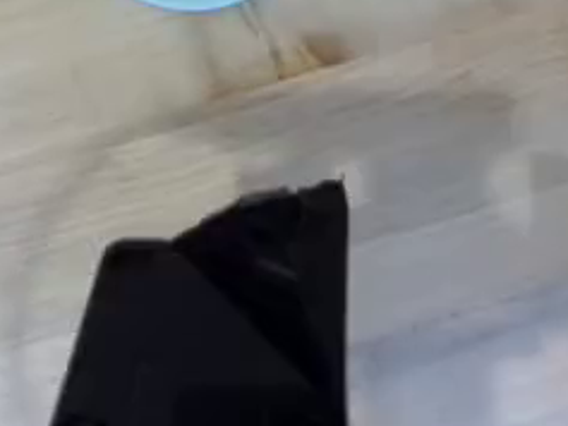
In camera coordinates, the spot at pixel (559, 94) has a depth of 43.8 centimetres.
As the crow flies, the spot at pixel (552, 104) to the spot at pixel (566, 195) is 4.7 centimetres.
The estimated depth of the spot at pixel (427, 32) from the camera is 43.8 centimetres.
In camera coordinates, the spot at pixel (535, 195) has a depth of 44.1 centimetres.
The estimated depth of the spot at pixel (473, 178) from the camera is 44.1 centimetres.
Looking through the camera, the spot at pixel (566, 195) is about 44.0 centimetres away.
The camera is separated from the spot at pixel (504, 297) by 44.3 centimetres.
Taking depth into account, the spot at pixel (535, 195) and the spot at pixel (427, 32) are 10.0 centimetres apart.
